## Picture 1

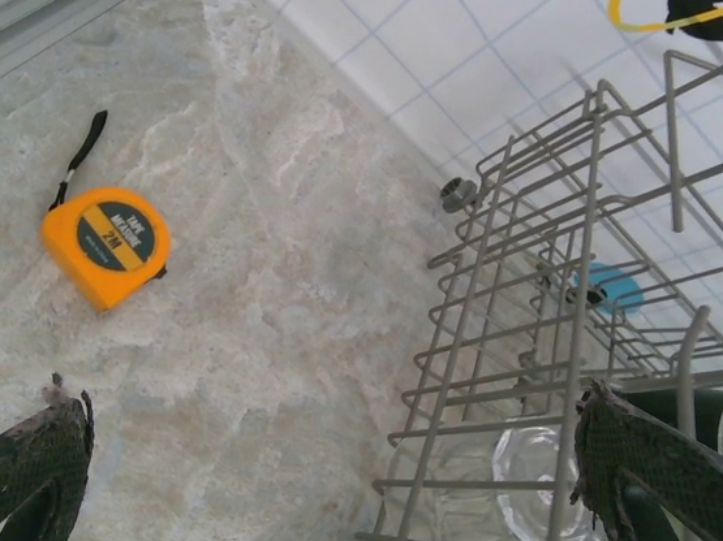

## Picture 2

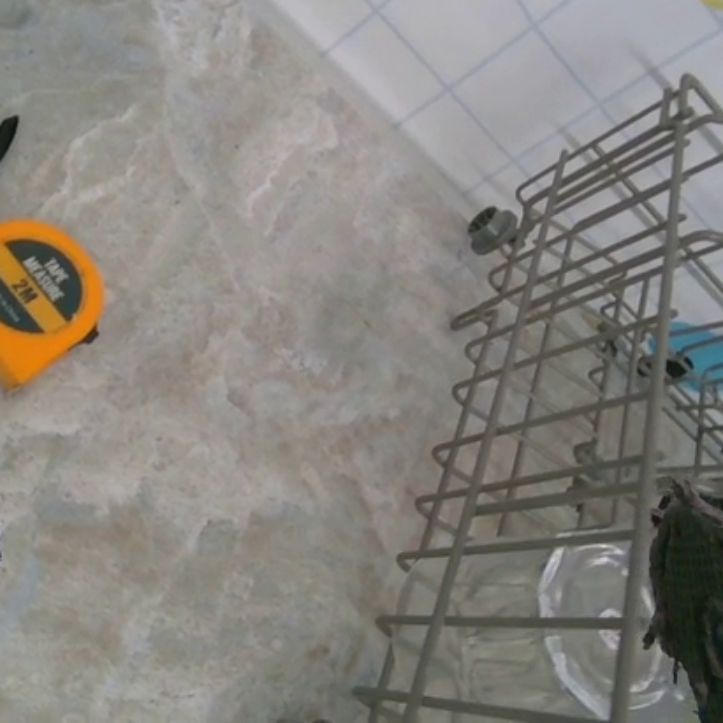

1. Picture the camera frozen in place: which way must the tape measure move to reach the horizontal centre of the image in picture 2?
right
